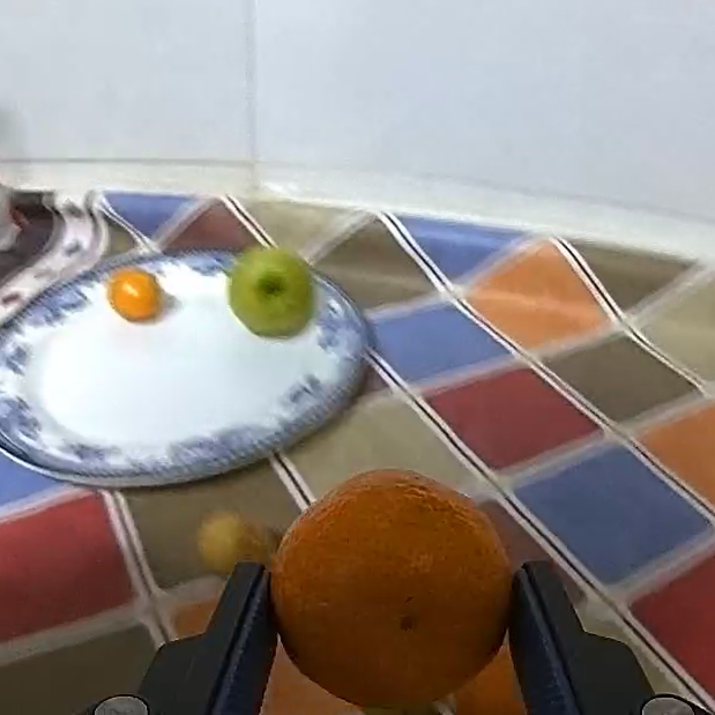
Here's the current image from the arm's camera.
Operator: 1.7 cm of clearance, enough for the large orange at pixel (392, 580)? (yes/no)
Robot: No
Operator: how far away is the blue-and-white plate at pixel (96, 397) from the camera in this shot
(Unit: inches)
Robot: About 13.8 in
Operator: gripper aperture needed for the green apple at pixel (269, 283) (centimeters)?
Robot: About 4.7 cm
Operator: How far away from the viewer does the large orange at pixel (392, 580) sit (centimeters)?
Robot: About 10.2 cm
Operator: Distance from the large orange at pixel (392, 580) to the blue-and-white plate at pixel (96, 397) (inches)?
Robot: About 11.5 in
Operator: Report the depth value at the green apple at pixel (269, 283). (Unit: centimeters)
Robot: About 37.5 cm
